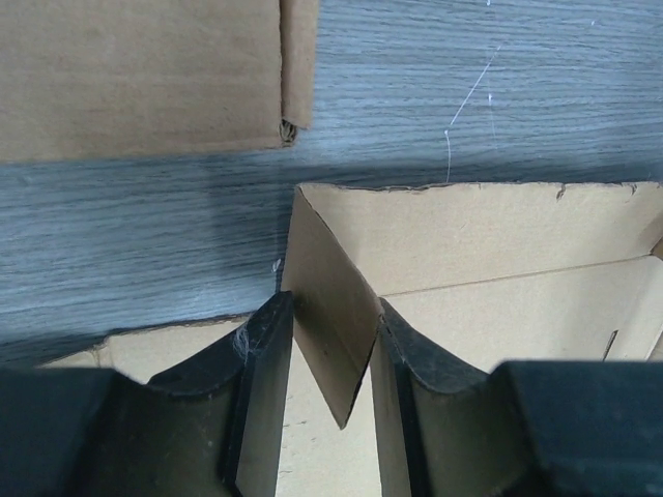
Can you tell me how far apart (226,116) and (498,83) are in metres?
0.136

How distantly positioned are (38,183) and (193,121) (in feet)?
0.256

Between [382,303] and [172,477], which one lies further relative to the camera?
[382,303]

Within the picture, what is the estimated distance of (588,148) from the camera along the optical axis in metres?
0.203

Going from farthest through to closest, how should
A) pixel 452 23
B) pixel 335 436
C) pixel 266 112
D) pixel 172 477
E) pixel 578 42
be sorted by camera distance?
pixel 335 436
pixel 578 42
pixel 452 23
pixel 266 112
pixel 172 477

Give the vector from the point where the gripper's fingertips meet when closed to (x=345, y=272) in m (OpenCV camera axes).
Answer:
(0.006, -0.010, -0.021)

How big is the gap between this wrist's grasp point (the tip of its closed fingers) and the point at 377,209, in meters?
0.043

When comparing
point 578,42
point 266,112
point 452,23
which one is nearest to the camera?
point 266,112

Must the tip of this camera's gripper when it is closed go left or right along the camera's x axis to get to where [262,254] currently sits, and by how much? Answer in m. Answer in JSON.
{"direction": "left", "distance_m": 0.025}

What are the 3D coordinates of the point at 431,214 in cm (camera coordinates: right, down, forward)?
(4.4, -1.6, 17.9)

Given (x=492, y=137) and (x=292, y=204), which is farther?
(x=492, y=137)

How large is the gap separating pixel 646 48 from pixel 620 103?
0.025 meters

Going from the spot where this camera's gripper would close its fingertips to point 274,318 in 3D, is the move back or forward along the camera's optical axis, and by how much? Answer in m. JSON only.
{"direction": "back", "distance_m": 0.033}

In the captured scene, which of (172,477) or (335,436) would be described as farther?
(335,436)

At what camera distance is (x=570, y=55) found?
0.174 m

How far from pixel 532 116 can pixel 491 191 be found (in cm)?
3.7

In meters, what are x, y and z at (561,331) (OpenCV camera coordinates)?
(0.150, 0.053, 0.262)

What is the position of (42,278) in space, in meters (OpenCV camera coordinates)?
(-0.093, 0.009, 0.129)

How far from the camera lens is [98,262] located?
0.134m

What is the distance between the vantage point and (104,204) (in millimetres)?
127

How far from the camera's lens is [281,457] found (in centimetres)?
20.8

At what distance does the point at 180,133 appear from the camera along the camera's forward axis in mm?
71

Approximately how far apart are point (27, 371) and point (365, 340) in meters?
0.096

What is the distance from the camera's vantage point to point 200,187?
0.449ft

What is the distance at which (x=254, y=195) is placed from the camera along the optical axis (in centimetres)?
14.6

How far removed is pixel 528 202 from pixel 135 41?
7.37 inches

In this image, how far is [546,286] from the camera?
235 mm
